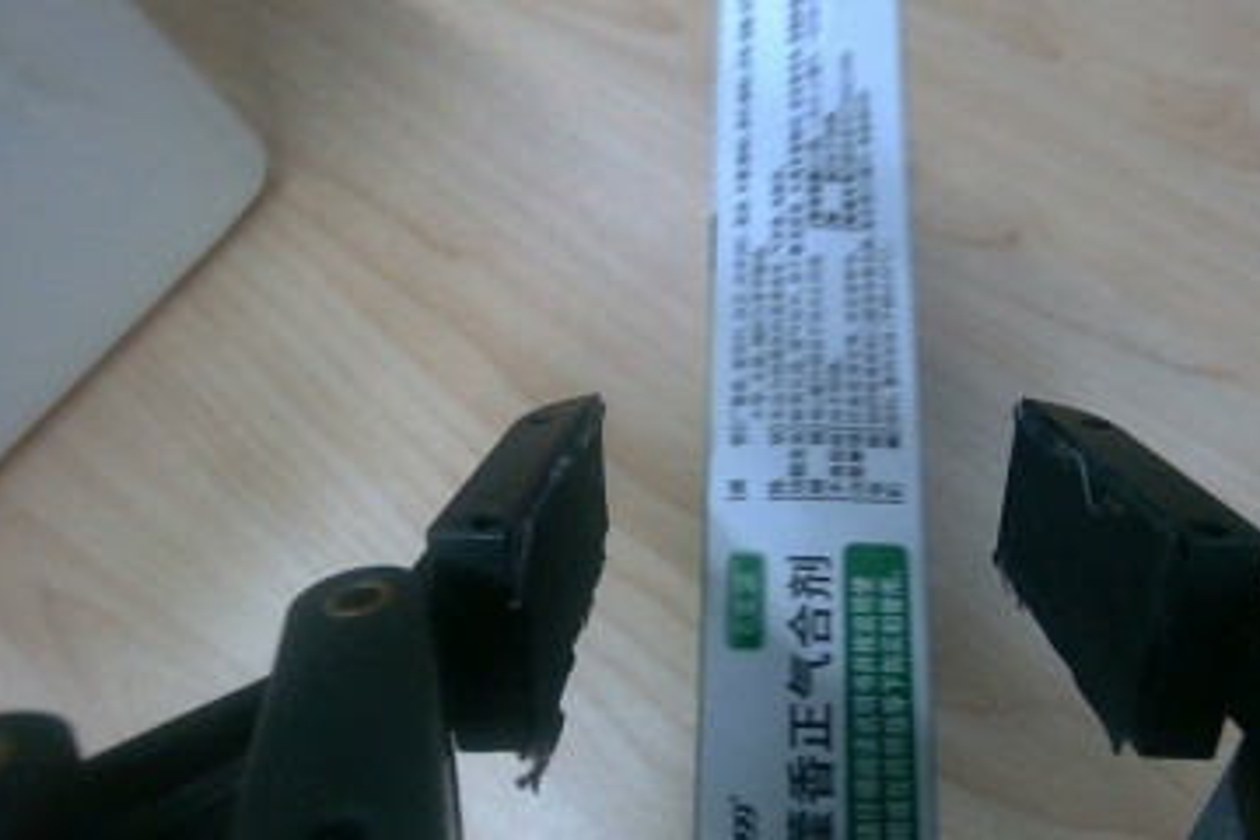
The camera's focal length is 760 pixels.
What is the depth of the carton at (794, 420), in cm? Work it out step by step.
Real size ≈ 2.7 cm
Edges: (712, 420), (918, 420)
Size in pixels = 918 - 712 = 206 px
Depth = focal length · real size / size in pixels = 760 · 2.7 / 206 = 10.0 cm
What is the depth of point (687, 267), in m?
0.21
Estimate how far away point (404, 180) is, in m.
0.21
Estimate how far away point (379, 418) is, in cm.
19.6
